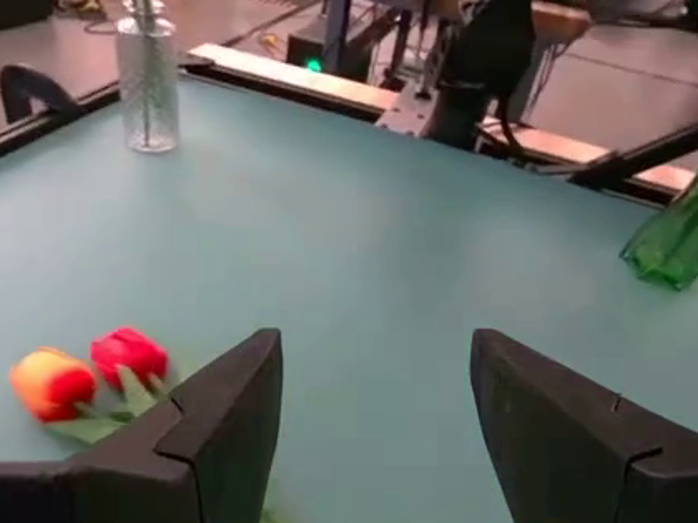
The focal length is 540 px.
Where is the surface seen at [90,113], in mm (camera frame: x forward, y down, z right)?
(561, -157, -275)

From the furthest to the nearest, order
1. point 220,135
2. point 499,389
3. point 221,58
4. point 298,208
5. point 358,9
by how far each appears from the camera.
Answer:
point 358,9, point 221,58, point 220,135, point 298,208, point 499,389

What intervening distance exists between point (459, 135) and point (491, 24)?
11.7 cm

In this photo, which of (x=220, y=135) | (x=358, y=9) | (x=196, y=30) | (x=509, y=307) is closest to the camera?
(x=509, y=307)

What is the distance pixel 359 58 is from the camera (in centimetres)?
201.2

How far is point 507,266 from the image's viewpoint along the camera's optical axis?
45.2 cm

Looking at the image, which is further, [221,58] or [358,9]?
[358,9]

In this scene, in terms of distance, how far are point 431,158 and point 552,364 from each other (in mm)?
516

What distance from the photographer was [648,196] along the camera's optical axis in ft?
1.865

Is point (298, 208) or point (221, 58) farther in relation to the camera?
point (221, 58)

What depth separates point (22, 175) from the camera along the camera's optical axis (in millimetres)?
459

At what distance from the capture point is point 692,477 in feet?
0.175

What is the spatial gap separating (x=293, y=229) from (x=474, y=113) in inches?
9.62

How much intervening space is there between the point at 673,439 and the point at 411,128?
568mm

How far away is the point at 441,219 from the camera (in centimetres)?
49.2

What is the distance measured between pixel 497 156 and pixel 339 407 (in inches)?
15.49

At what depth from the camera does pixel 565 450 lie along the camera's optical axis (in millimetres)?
72

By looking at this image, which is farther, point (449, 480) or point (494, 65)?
point (494, 65)

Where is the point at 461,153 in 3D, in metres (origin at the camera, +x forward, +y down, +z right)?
(0.605, -0.121, 0.125)

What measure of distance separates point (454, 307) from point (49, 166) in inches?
14.76

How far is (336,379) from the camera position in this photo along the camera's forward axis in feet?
1.104

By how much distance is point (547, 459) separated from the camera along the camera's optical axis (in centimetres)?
7.7

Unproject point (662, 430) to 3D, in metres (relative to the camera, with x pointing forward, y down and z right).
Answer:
(0.067, 0.021, 0.039)
